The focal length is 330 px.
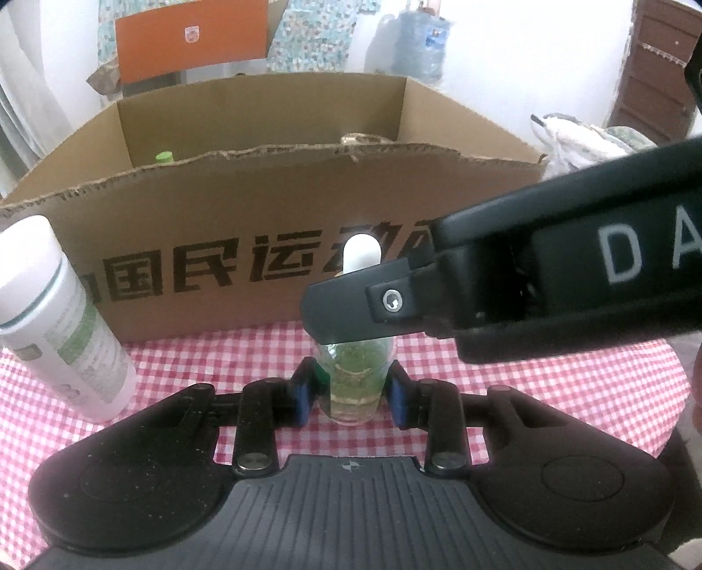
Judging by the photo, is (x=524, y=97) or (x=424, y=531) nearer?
(x=424, y=531)

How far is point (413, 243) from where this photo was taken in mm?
170

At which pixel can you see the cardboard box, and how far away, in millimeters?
[263, 219], 135 millimeters

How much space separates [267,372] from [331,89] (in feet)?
0.864

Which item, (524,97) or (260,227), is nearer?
(260,227)

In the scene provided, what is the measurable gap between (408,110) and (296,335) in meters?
0.252

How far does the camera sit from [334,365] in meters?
0.111

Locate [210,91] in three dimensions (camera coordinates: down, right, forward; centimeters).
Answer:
(-18.3, -13.3, 24.6)

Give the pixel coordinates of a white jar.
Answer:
[57, 333]

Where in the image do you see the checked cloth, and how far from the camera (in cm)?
[571,395], 16.8 cm

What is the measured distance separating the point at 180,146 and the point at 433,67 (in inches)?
56.59

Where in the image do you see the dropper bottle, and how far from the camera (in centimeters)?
(353, 382), 11.2 centimeters

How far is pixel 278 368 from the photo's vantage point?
170 mm

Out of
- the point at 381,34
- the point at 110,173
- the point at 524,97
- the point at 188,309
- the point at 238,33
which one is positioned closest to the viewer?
the point at 188,309

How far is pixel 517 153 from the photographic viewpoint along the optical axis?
0.174 meters

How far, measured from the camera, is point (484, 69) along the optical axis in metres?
1.481

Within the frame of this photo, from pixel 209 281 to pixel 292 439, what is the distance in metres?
0.086

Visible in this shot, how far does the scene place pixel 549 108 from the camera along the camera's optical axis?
1.754 metres

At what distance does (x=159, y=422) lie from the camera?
0.240 feet

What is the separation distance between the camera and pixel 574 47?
140.8cm

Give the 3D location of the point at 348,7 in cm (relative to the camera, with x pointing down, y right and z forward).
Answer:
(-129.9, -2.5, 110.9)
